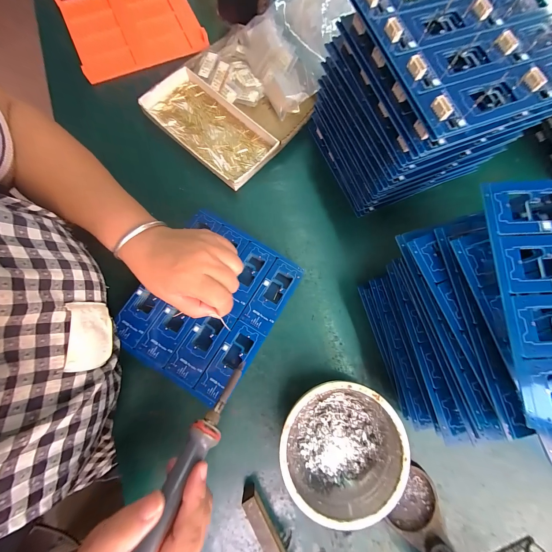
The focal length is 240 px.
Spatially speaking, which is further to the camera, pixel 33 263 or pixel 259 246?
pixel 259 246

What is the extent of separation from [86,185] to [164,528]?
29.9cm

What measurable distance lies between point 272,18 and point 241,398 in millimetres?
522

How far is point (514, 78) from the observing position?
19.4cm

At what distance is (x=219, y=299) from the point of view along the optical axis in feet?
0.733

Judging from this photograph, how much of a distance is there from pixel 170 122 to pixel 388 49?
0.294m

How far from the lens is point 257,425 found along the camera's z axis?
27.8cm

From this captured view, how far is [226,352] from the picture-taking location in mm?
278

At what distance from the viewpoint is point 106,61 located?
0.377 m

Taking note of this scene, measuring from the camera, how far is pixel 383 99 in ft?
0.729

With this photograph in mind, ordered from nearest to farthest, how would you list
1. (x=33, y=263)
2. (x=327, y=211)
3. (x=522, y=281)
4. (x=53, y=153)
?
(x=522, y=281) → (x=33, y=263) → (x=53, y=153) → (x=327, y=211)

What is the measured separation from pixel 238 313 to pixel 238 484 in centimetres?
19.0

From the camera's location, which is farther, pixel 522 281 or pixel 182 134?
pixel 182 134

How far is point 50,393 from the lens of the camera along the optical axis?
183 millimetres

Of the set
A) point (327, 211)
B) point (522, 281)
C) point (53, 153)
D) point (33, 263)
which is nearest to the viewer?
point (522, 281)

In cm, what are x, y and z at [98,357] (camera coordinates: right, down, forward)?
(-16.3, 7.4, 21.8)

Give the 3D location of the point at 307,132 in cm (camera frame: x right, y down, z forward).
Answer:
(4.9, -22.3, 37.0)

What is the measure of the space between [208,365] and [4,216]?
0.708 ft

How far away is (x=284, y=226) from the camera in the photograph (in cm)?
33.4

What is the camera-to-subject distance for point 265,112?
0.368 meters

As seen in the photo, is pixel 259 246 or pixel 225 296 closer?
pixel 225 296

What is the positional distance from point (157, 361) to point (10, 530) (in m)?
0.141

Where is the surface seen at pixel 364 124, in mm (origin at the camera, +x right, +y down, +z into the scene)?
(95, -162, 254)
